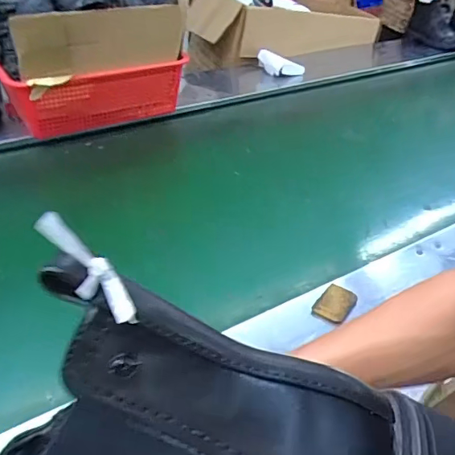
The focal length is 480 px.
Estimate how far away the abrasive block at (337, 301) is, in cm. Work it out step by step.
Opposite edges: (346, 288), (324, 320)
True span ≈ 6.1 cm
Apparent span = √((346 - 324)² + (320 - 288)²) = 39 px
Distance = focal length × true span / apparent span = 480 × 6.1 / 39 = 75.1 cm
